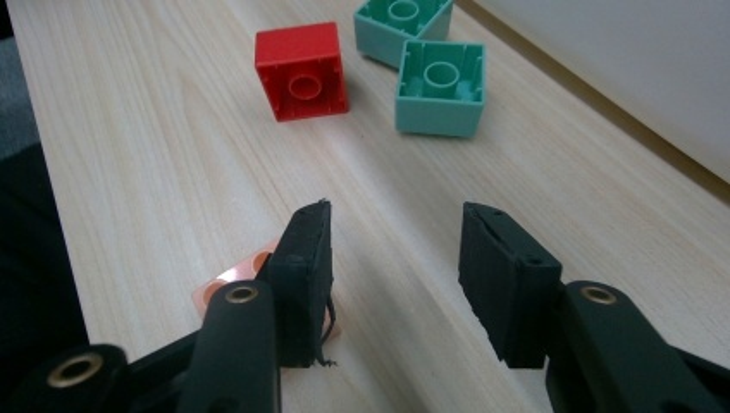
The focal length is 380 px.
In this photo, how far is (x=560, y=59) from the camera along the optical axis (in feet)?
0.501

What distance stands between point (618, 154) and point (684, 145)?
2.0 cm

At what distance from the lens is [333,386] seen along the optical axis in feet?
0.373

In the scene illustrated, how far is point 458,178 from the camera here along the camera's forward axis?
14.4 cm

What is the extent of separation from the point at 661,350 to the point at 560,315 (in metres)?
0.016

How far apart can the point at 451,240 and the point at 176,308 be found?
0.098 metres

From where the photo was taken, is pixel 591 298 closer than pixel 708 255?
Yes

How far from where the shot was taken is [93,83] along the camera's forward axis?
7.16 inches

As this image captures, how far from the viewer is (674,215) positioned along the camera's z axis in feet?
0.431

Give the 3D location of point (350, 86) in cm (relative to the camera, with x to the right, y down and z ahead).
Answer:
(-0.6, -5.4, 16.9)

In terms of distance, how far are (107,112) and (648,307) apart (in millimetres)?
229

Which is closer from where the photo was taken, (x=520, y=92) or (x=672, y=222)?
(x=672, y=222)

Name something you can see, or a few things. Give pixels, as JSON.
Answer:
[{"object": "pink block", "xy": [235, 272]}]

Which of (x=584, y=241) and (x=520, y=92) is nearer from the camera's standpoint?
(x=584, y=241)

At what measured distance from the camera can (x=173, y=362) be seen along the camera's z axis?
0.062 m

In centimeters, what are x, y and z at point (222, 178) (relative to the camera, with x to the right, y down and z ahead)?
(-5.7, -1.1, 15.1)

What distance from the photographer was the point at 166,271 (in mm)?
134

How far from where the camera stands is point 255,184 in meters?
0.149
